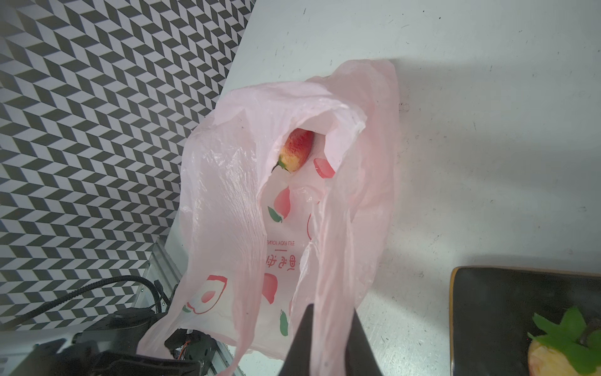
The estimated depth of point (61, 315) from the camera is 49.6 centimeters.
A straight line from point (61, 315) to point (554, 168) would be 90.2 centimeters long.
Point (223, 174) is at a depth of 20.2 centimeters.
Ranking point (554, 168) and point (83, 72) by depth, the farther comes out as point (83, 72).
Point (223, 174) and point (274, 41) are 38.0 centimeters apart.
